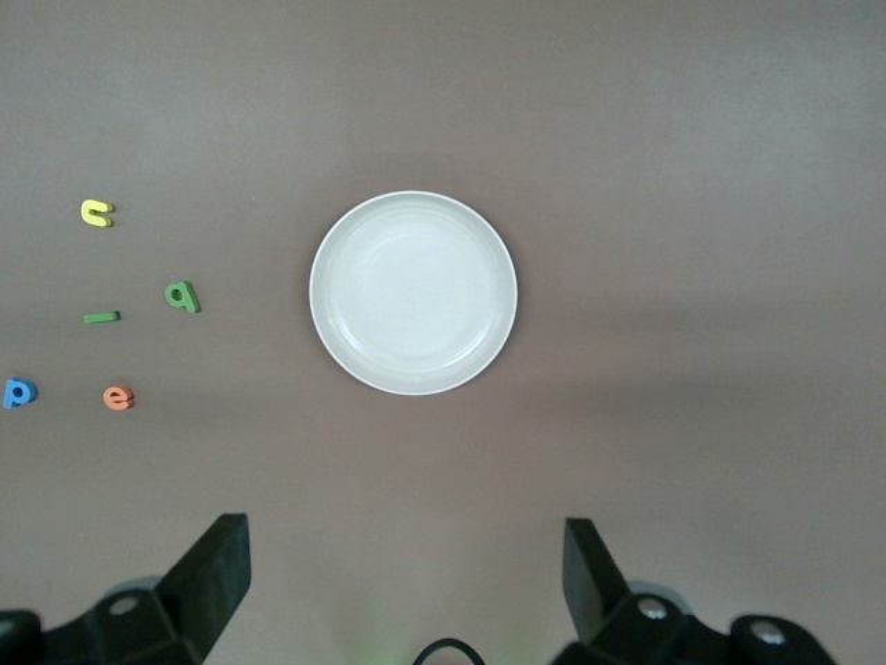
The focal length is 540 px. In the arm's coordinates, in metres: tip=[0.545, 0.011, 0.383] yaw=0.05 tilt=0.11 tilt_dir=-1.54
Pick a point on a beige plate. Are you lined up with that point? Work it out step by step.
Beige plate: at (413, 294)
Where the gripper would land: (432, 307)
Offset right in the picture ≈ -0.018 m
Offset up in the picture ≈ 0.013 m
Picture right, in the arm's axes = (cos(yaw), sin(yaw)) = (cos(0.05), sin(0.05)) = (0.999, 0.050)
Picture up, in the arm's axes = (-sin(yaw), cos(yaw)) = (-0.050, 0.999)
Move = offset right · picture right + offset up · picture up = -0.018 · (0.999, 0.050) + 0.013 · (-0.050, 0.999) = (-0.019, 0.012) m
Goal = tip + move = (0.545, 0.011) + (-0.019, 0.012) = (0.526, 0.023) m
Distance to move = √((-0.019)² + 0.012²) = 0.022 m
Lined up (within 0.02 m)? 0.022 ≥ 0.02, so no
